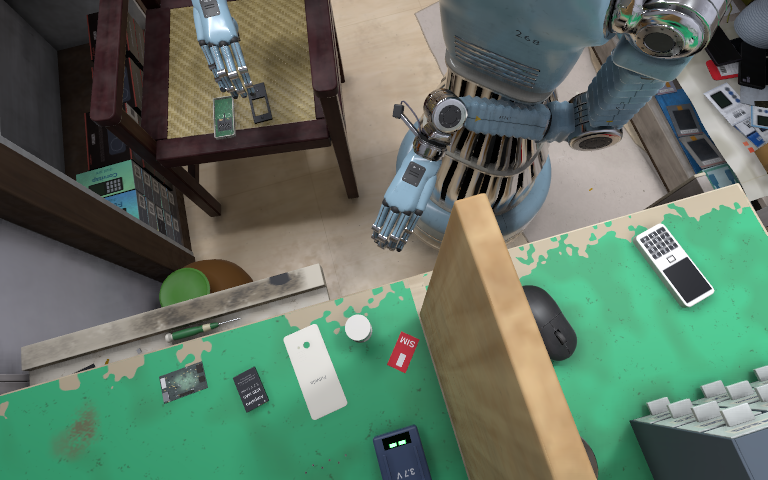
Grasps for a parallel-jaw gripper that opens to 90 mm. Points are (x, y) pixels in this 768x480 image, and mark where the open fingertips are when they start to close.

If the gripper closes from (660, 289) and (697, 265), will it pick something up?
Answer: Yes

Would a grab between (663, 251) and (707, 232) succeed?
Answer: No

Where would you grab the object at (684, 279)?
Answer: [[649, 277], [690, 254]]

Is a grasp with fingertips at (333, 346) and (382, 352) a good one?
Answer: No

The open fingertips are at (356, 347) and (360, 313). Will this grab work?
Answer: Yes

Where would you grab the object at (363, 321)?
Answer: [[345, 343], [374, 316]]

